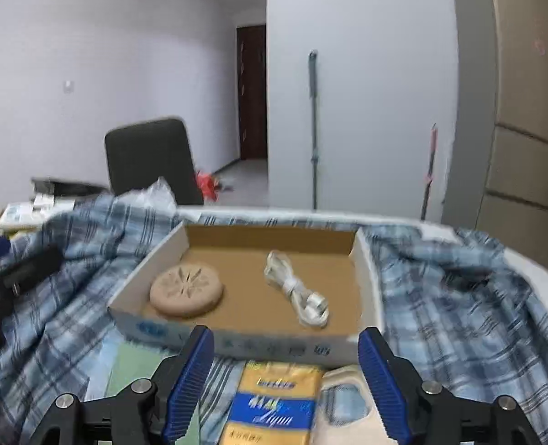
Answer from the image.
What's the length of the vector from the spot at pixel (271, 288) to the spot at pixel (257, 91) in m? 4.030m.
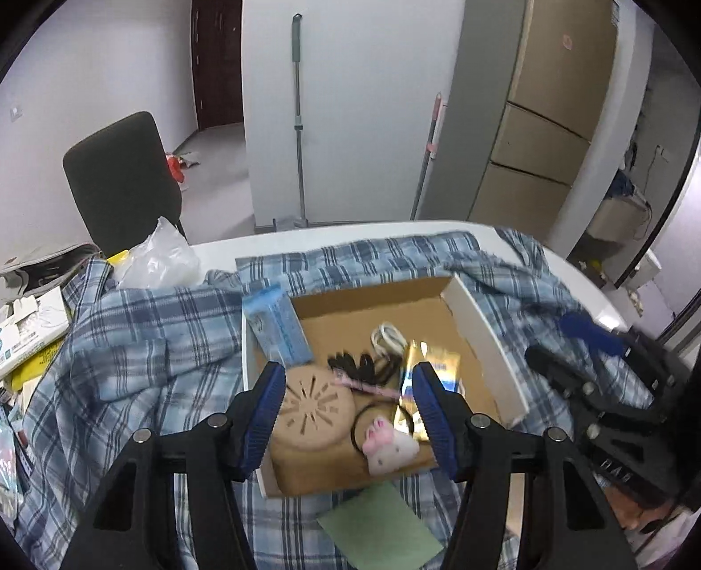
What's the length of the vector from the spot at pixel (276, 143) to the spot at pixel (490, 209) in m? 0.988m.
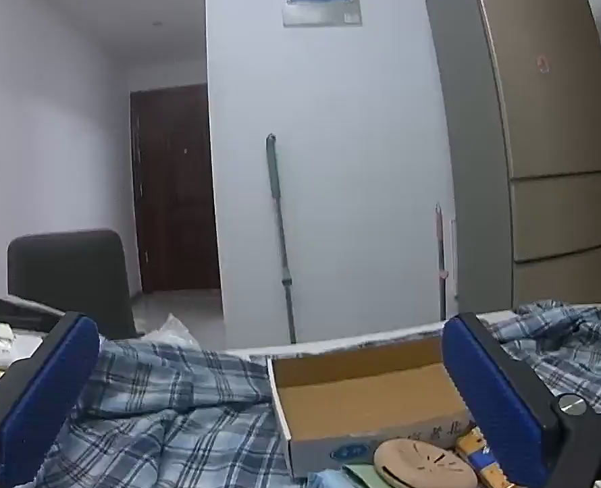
What's the length of the vector from the spot at pixel (305, 118) to the spot at pixel (534, 358) in m? 1.287m.
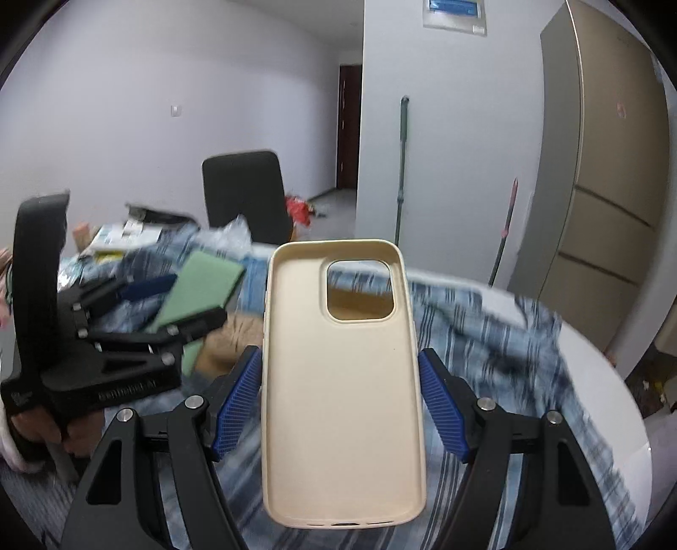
What's the length of the vector from the spot at pixel (328, 351) to the spot at pixel (337, 76) in m? 4.404m.
